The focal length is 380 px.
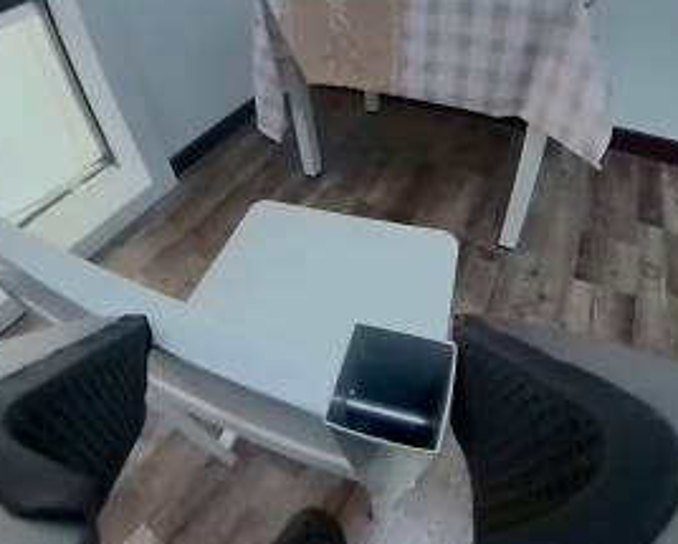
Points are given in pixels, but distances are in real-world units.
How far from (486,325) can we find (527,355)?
0.01m

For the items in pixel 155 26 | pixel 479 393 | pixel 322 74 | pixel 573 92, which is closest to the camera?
pixel 479 393

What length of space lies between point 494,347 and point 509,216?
1.07 meters

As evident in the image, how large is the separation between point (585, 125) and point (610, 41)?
0.75 meters

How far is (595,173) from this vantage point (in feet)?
4.14

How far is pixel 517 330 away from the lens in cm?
8.4

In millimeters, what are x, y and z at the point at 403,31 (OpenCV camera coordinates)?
(157, -520, 733)

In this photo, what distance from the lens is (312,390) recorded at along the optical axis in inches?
3.47

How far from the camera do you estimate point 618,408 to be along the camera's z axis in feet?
0.18

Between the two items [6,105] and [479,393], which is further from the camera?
[6,105]

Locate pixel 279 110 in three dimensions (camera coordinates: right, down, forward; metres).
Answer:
(-0.181, -0.484, 1.084)

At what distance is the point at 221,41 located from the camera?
1.31 m

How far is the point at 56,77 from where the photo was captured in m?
1.09

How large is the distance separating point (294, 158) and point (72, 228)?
0.90 m

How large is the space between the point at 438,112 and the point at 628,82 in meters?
0.77

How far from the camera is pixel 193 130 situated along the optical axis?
1420mm

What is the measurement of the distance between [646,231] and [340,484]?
3.734 feet

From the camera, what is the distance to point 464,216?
1227 millimetres

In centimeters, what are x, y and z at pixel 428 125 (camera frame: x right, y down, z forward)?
(39.1, -59.5, 151.8)

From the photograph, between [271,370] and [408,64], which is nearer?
[271,370]

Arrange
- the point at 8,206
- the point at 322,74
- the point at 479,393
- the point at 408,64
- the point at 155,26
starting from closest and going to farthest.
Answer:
the point at 479,393, the point at 408,64, the point at 322,74, the point at 155,26, the point at 8,206

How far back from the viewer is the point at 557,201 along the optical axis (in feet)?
4.00

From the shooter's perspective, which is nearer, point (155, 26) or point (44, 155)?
point (155, 26)
